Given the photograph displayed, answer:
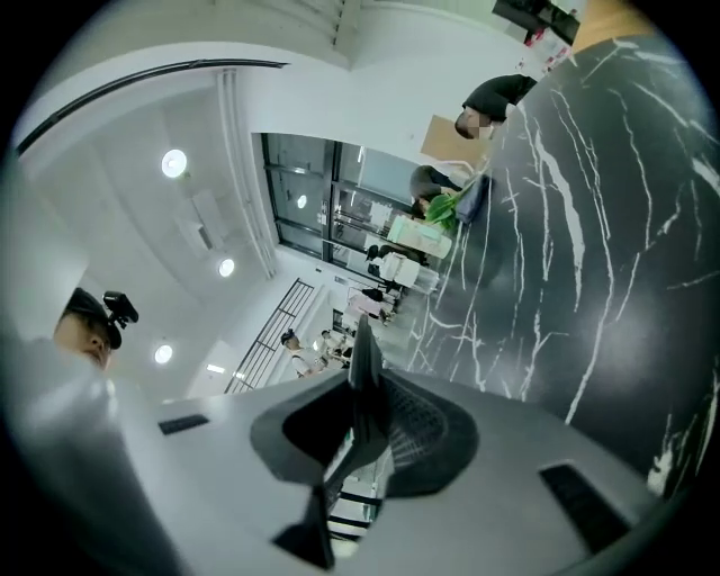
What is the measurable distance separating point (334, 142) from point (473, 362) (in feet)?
12.657

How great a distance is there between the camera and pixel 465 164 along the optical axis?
206.6 centimetres

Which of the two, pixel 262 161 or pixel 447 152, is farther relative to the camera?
pixel 262 161

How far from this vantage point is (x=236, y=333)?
4.360 m

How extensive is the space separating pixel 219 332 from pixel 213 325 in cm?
33.7

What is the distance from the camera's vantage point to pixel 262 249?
4914mm

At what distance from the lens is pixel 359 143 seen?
239.8 centimetres

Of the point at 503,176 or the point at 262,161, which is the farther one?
the point at 262,161

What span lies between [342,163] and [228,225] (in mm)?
3473

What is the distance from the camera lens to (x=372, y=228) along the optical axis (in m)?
3.995

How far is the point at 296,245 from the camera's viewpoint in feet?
17.579

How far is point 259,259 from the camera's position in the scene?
5.321 metres

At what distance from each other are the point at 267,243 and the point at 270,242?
0.513 feet

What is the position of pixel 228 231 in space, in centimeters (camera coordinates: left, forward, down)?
(378.4, 387.4, -154.1)

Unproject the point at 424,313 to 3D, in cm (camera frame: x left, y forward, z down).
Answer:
(-18.7, 51.2, 8.4)

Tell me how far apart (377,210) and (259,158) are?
3183 millimetres

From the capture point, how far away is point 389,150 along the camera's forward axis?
2.352 m

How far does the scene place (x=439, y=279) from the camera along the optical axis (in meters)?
0.494

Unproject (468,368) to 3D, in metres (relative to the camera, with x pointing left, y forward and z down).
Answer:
(-0.152, 0.213, 0.120)

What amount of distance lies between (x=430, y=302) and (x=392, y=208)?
344.2cm

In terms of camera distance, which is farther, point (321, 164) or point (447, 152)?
point (321, 164)

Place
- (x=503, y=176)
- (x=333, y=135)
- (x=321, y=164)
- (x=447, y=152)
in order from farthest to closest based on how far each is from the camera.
1. (x=321, y=164)
2. (x=333, y=135)
3. (x=447, y=152)
4. (x=503, y=176)

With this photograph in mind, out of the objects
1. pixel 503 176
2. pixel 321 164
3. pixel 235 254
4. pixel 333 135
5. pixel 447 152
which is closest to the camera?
pixel 503 176
